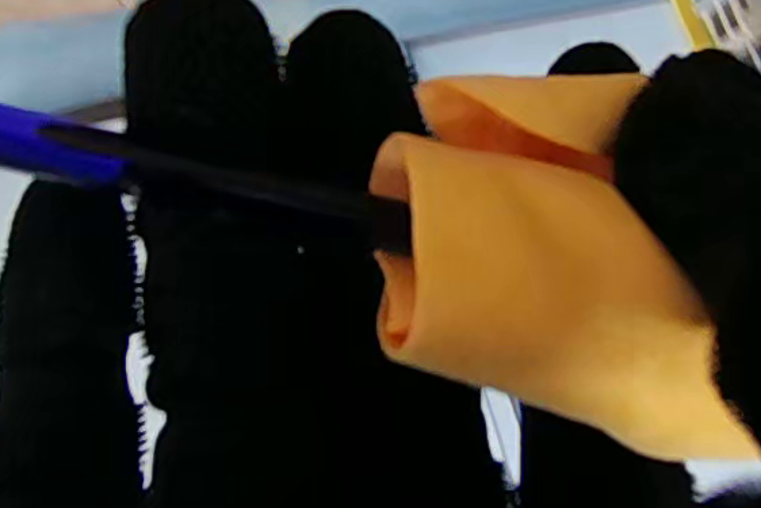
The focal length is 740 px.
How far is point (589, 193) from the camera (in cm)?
8.3
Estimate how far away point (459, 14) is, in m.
0.366
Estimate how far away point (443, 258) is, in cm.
7.5
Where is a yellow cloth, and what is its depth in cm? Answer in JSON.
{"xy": [538, 306], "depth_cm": 7.4}
